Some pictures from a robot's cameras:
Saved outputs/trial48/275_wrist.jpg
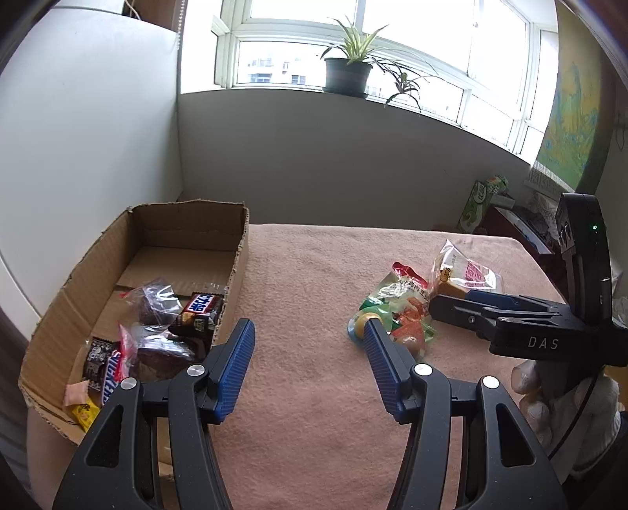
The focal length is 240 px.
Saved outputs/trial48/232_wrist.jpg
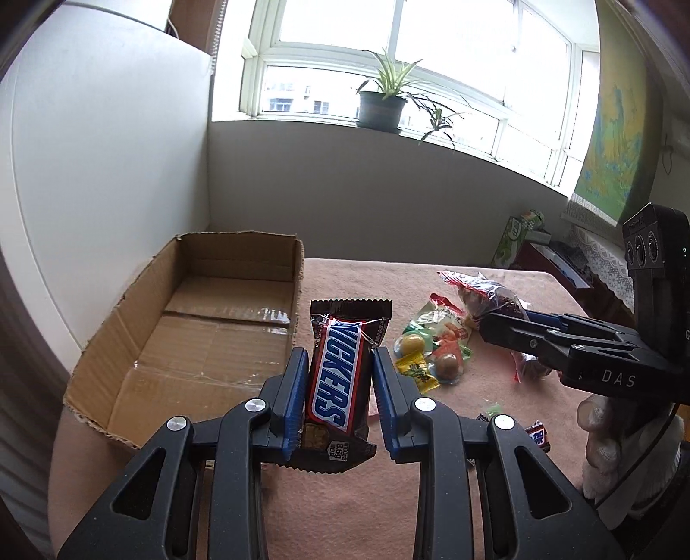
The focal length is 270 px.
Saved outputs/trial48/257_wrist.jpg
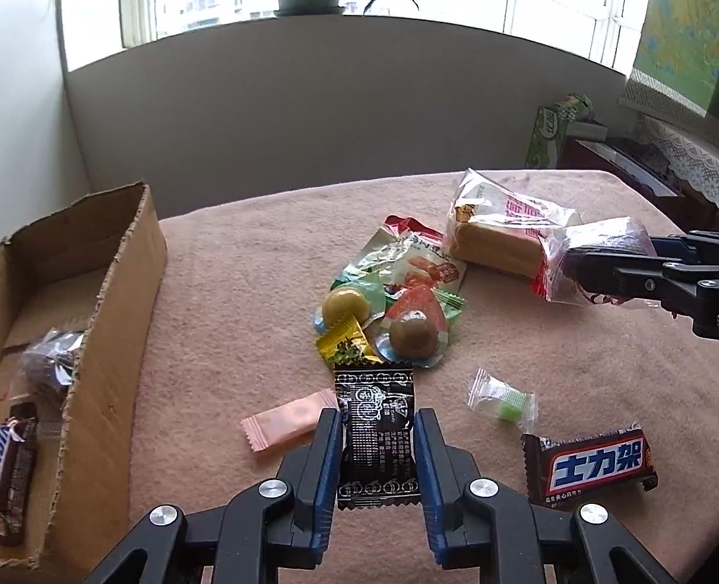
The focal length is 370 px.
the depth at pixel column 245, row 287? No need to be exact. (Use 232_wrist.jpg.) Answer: About 0.31 m.
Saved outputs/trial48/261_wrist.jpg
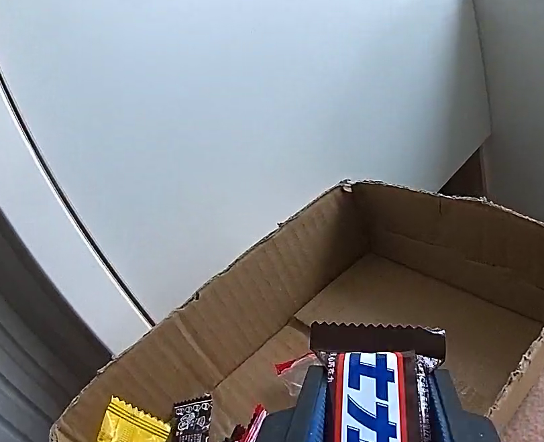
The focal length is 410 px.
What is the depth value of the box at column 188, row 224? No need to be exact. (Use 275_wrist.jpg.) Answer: About 0.26 m.
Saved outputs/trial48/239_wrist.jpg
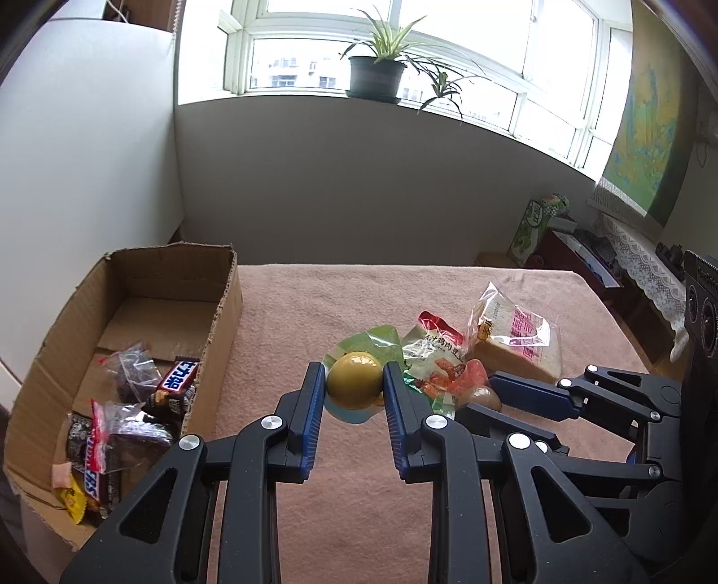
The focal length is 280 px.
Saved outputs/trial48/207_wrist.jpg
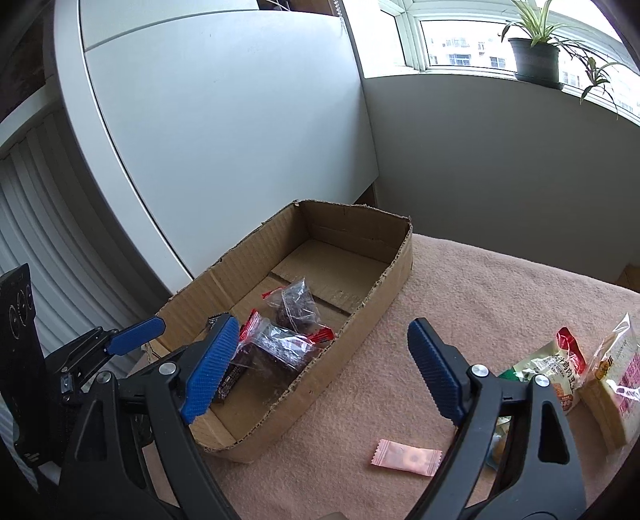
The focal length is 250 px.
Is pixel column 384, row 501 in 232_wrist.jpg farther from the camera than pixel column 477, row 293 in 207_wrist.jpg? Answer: No.
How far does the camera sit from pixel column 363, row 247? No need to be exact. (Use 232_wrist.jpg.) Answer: About 0.88 m.
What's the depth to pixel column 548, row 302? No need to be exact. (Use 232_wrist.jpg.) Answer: About 0.40 m.
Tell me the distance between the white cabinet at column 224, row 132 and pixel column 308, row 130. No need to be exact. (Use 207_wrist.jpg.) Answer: About 0.19 m.
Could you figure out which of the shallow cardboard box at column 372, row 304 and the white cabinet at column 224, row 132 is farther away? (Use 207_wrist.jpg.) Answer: The white cabinet.
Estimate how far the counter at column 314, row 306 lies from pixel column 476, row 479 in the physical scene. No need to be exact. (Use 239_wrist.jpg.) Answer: About 0.23 m.
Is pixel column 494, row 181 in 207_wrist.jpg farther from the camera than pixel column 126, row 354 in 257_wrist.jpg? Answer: Yes.
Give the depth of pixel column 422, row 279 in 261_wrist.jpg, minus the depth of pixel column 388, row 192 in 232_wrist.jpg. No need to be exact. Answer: -0.53 m.
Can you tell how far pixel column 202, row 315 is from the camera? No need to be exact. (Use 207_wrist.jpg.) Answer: About 0.25 m.
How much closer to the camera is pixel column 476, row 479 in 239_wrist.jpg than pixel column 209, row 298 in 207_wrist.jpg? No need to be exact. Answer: 0.20 m.
